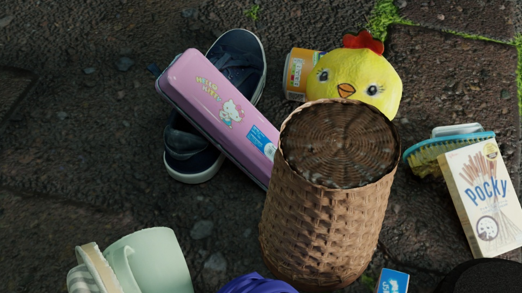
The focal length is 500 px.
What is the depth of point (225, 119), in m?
0.628
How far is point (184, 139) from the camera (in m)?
0.650
